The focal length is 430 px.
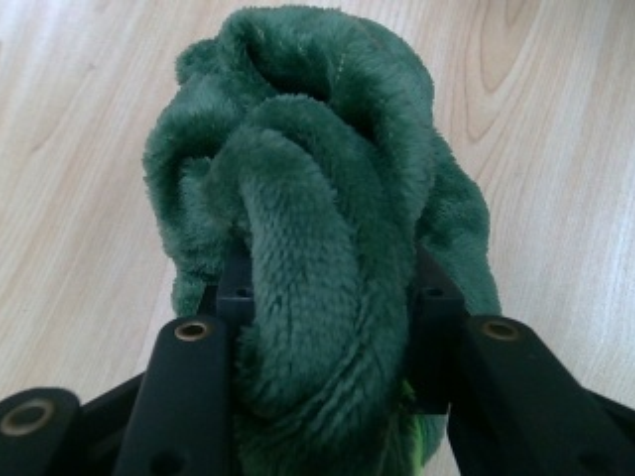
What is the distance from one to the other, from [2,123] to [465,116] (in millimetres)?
254

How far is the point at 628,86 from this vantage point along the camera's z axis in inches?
8.91

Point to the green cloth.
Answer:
[324,189]

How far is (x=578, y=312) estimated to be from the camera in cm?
20.9

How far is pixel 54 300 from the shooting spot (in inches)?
8.39

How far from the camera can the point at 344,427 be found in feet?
0.206

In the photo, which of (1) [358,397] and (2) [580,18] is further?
(2) [580,18]

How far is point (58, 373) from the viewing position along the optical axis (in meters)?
0.207

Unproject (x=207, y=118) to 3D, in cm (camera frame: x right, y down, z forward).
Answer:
(-2.1, -2.3, 8.1)

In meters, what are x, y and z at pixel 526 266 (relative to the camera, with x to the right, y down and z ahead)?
(0.098, 0.014, 0.213)

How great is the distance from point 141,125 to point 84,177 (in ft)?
0.138

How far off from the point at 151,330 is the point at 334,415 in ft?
0.565

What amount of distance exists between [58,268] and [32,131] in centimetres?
8.1

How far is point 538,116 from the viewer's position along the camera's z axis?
0.225 m

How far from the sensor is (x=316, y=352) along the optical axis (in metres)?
0.063

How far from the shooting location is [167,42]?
0.771 feet

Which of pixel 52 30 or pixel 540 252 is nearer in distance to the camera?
pixel 540 252
